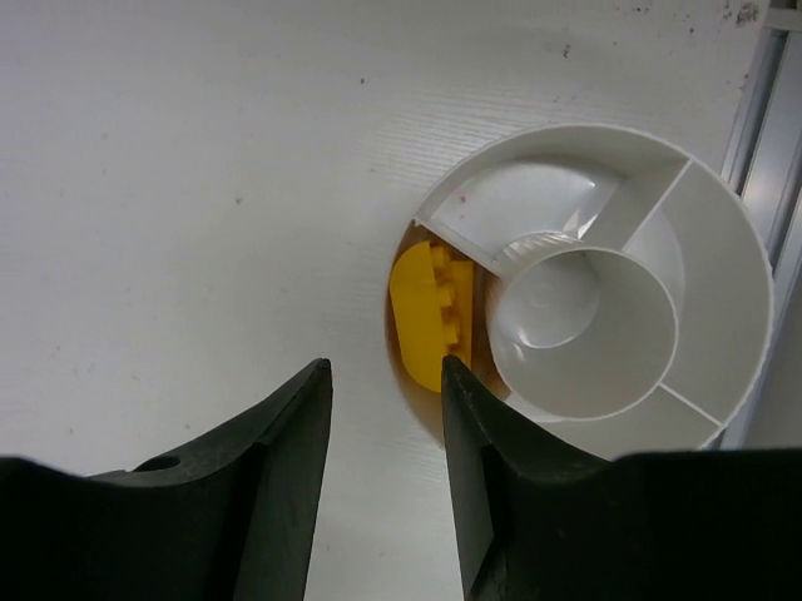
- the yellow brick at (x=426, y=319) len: 0.061 metres
